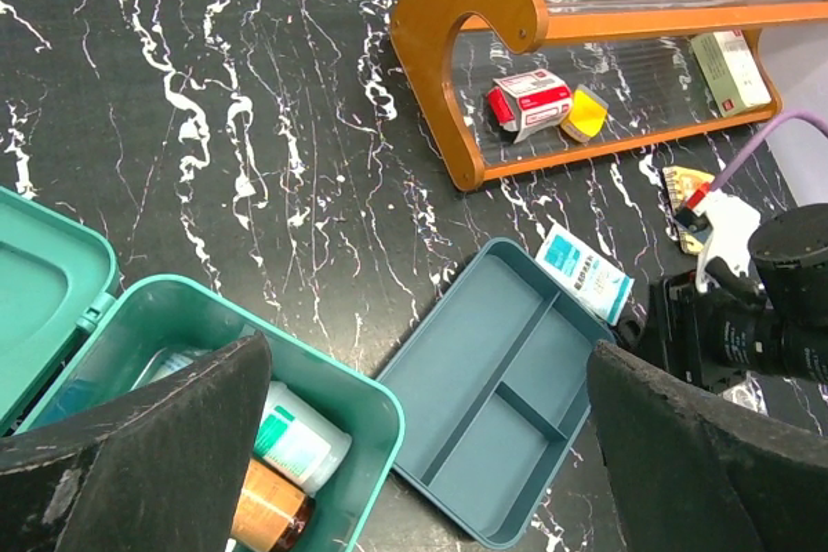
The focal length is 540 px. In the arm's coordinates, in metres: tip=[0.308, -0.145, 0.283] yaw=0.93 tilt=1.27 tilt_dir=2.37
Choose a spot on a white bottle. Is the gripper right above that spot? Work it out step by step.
White bottle: pixel (298, 442)
Going straight down, the gripper lands at: (291, 432)
Error right in the image ≈ 0.006 m
Error up in the image ≈ -0.006 m
Image right, in the arm's axes = (cos(yaw), sin(yaw)) = (cos(0.93), sin(0.93)) = (0.598, 0.802)
Image up, in the arm's axes = (-sin(yaw), cos(yaw)) = (-0.802, 0.598)
Move = error right × image right + error up × image up = 0.006 × (0.598, 0.802) + (-0.006) × (-0.802, 0.598) = (0.008, 0.001) m
Goal = tip + move = (0.308, -0.145) + (0.008, 0.001) = (0.316, -0.144) m
Distance to move = √(0.008² + 0.001²) = 0.008 m
Lined up (within 0.02 m)? 0.008 < 0.02, so yes
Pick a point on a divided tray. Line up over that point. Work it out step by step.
Divided tray: pixel (486, 380)
Going straight down, the gripper lands at: (291, 432)
Error right in the image ≈ 0.162 m
Error up in the image ≈ 0.054 m
Image right, in the arm's axes = (cos(yaw), sin(yaw)) = (cos(0.93), sin(0.93)) = (0.598, 0.802)
Image up, in the arm's axes = (-sin(yaw), cos(yaw)) = (-0.802, 0.598)
Move = error right × image right + error up × image up = 0.162 × (0.598, 0.802) + 0.054 × (-0.802, 0.598) = (0.054, 0.162) m
Goal = tip + move = (0.308, -0.145) + (0.054, 0.162) = (0.362, 0.017) m
Distance to move = √(0.054² + 0.162²) = 0.171 m
Already lined up (within 0.02 m)? 0.171 ≥ 0.02, so no
